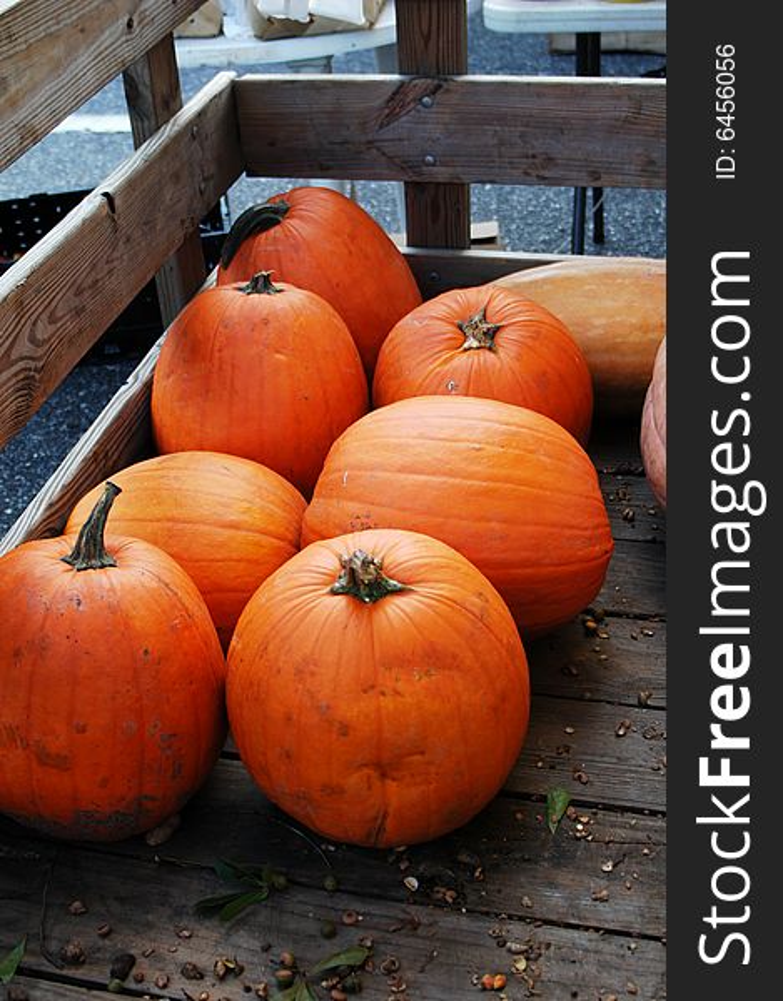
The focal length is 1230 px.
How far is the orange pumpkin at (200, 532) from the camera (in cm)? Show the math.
Endpoints: (110, 477), (243, 610)
True size ≈ 27.4 cm
Size in the image = √((243 − 110)² + (610 − 477)²) = 188 px
Depth = focal length × true size / size in the image = 1230 × 27.4 / 188 = 179.3 cm
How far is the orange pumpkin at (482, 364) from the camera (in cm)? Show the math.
Endpoints: (378, 351), (592, 387)
True size ≈ 37.0 cm
Size in the image = √((592 − 378)² + (387 − 351)²) = 217 px
Depth = focal length × true size / size in the image = 1230 × 37.0 / 217 = 209.7 cm
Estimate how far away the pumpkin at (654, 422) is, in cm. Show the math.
Endpoints: (662, 339), (662, 505)
True size ≈ 27.8 cm
Size in the image = 505 − 339 = 166 px
Depth = focal length × true size / size in the image = 1230 × 27.8 / 166 = 206.0 cm
